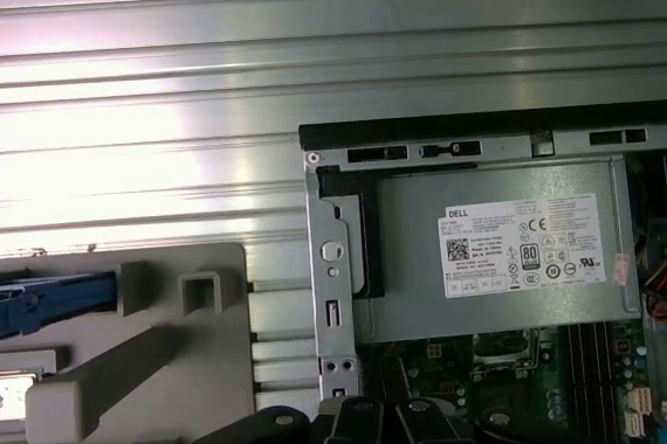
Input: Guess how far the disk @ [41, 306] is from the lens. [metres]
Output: ~0.246 metres
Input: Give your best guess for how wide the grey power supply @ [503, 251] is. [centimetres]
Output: ~7.6 centimetres
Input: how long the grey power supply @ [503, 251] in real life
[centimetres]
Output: ~12.1 centimetres
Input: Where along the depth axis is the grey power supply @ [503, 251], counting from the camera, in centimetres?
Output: ~21.8 centimetres
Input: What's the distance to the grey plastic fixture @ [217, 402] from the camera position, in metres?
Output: ~0.360 metres
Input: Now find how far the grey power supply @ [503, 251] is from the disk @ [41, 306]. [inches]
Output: ~9.5 inches
